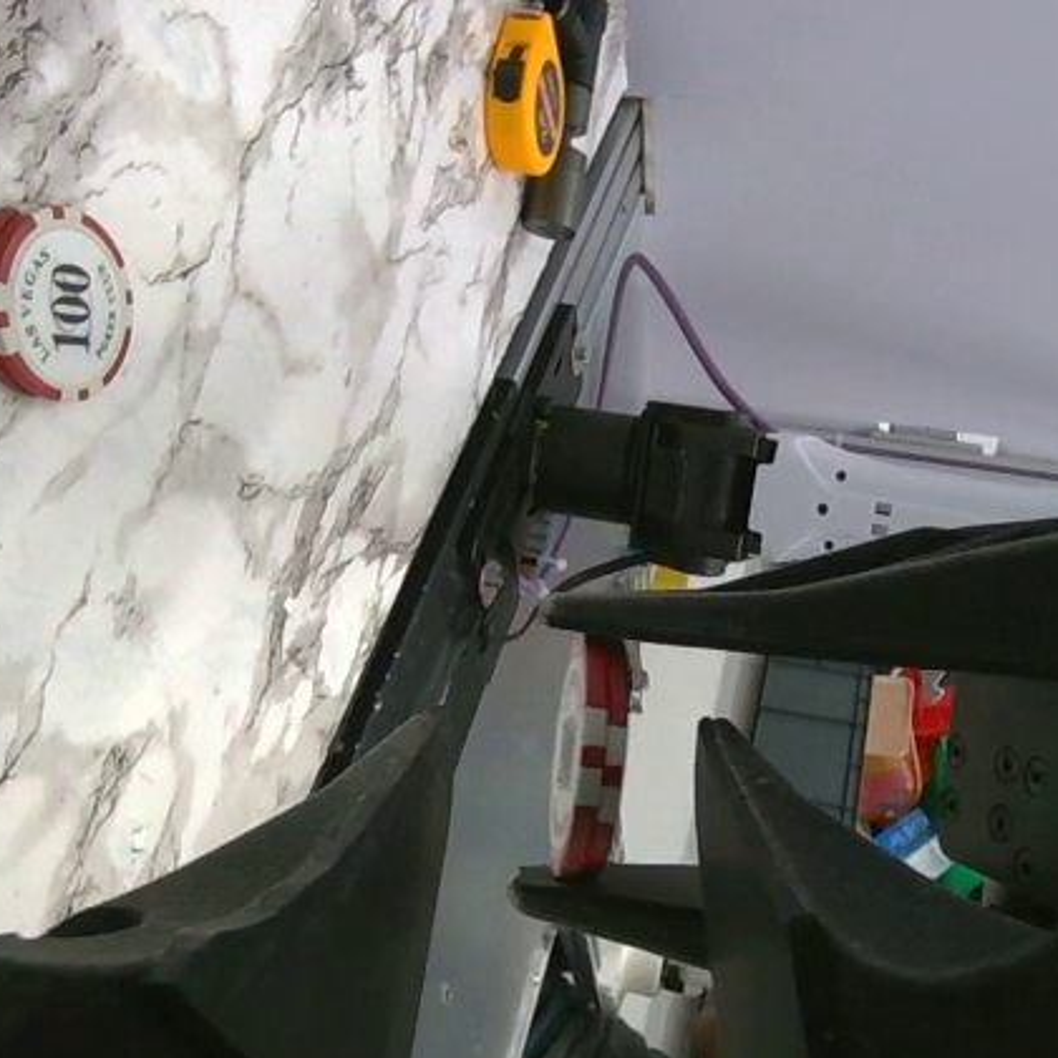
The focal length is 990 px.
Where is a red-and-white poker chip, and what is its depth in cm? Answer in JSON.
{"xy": [593, 719], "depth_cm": 14.4}
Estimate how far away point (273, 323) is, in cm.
29.8
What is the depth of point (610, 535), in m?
0.801
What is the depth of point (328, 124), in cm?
30.9
